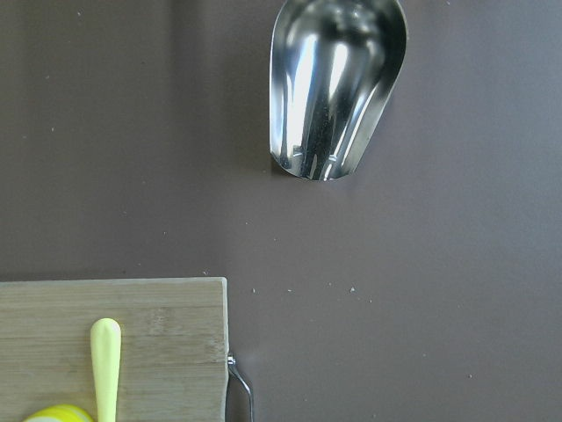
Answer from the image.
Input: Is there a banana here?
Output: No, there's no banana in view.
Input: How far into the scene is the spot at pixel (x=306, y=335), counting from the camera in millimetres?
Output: 338
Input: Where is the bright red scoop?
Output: The scoop is shiny silver, not red, and it's at the top of the photo.
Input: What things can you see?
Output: Metal scoop, wooden board, pale yellow handle, round yellow object, bent metal wire
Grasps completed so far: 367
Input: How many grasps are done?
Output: 367 grasps have been completed so far.
